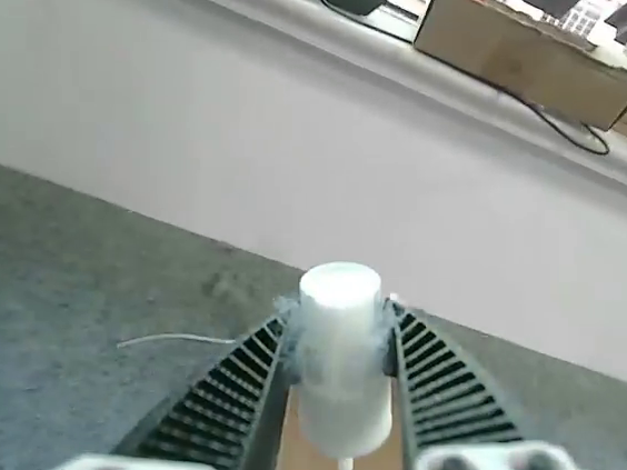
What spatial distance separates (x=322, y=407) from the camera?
0.124m

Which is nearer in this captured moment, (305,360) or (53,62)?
(305,360)

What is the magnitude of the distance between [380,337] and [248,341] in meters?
0.031

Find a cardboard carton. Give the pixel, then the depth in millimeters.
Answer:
(528, 52), 392 millimeters

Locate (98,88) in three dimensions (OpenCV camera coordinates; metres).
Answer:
(-0.193, -0.131, 0.462)

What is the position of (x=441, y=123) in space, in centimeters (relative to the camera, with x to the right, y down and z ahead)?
(11.7, -10.1, 45.8)

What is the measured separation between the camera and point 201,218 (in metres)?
0.530

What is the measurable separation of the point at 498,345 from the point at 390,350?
513 mm

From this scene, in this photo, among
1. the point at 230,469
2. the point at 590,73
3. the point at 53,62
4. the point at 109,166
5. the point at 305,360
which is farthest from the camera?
the point at 109,166

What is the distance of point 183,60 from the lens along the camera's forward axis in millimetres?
443

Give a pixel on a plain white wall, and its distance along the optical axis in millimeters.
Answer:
(307, 169), 493 millimeters

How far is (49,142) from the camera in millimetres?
493

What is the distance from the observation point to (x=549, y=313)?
22.34 inches

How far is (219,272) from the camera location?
0.505 m

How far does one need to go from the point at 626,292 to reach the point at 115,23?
57.4cm

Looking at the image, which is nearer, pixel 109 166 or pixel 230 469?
pixel 230 469

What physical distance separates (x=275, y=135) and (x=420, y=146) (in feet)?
0.450

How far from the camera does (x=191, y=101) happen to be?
463 mm

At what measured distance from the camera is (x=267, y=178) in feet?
1.643
